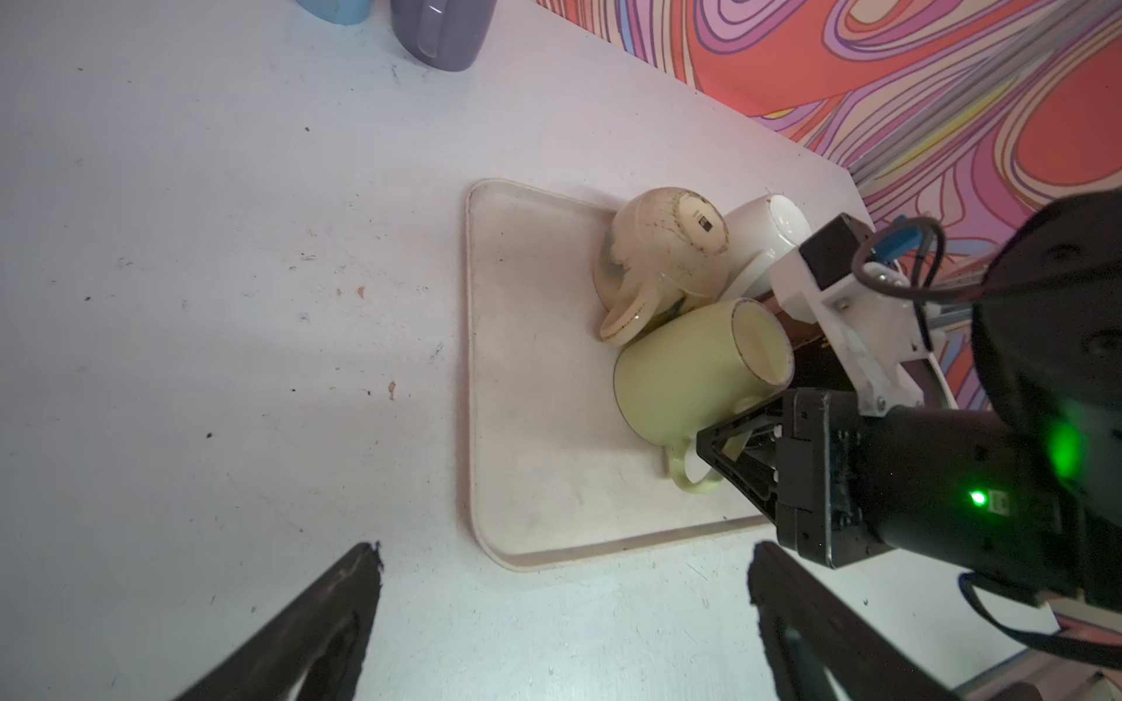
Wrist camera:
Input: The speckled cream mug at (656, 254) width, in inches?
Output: 4.2 in.
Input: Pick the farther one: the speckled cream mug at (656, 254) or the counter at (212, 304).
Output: The speckled cream mug.
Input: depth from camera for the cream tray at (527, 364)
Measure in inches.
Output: 11.1 in.
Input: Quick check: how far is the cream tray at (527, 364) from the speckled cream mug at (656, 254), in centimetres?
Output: 11.6 cm.
